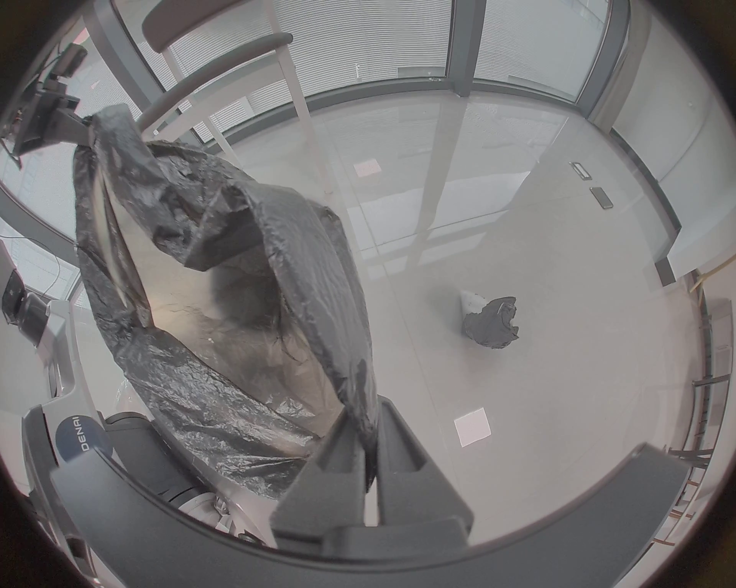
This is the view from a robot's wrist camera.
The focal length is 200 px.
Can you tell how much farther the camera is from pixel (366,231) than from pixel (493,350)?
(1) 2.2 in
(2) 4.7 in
(2)
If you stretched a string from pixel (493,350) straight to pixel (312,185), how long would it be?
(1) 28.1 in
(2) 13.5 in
(1)
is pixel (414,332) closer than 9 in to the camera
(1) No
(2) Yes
(1)
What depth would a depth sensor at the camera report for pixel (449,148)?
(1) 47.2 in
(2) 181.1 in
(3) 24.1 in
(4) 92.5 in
(3)
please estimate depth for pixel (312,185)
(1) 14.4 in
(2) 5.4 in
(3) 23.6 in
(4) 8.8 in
(3)
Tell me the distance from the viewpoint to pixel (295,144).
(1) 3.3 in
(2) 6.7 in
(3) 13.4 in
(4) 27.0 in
(4)
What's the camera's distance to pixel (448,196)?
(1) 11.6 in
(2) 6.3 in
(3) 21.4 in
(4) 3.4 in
(3)
